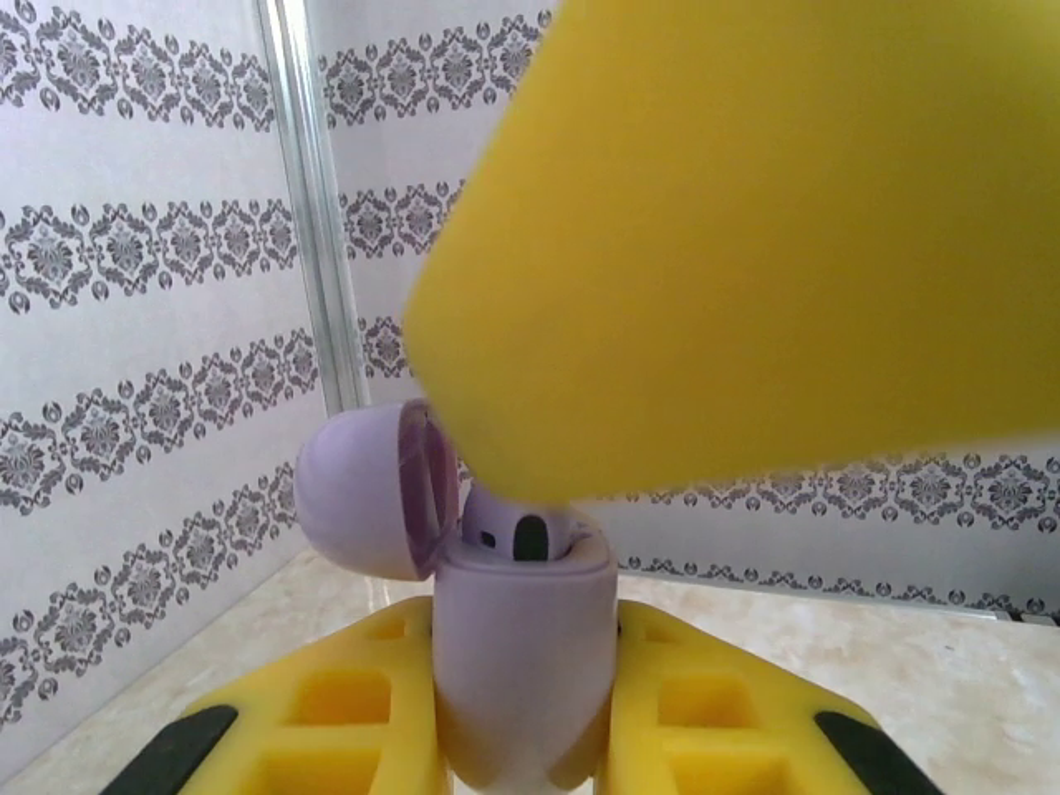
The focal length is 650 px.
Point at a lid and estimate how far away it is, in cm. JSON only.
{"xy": [376, 484], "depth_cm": 7.5}
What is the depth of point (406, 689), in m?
0.071
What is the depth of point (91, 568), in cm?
49.1
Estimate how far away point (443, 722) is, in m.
0.080
